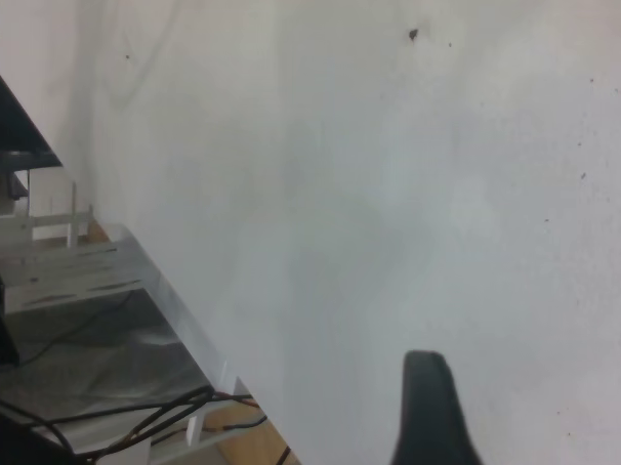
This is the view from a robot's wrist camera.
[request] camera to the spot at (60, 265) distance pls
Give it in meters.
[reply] about 1.282m
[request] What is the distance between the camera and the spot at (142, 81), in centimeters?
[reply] about 44.4cm
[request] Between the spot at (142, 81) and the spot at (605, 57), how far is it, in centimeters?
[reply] about 33.2cm
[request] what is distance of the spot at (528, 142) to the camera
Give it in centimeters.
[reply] about 21.5cm
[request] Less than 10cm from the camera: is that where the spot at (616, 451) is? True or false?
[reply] false
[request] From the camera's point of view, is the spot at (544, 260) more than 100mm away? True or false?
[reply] true
